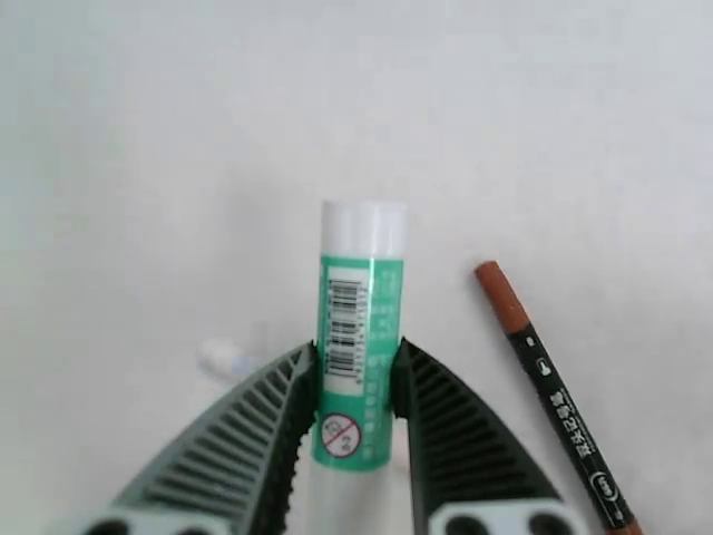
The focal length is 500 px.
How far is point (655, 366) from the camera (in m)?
0.181
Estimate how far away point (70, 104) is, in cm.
21.1
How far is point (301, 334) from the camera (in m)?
0.205
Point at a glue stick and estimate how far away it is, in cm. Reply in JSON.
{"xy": [362, 294], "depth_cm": 12.3}
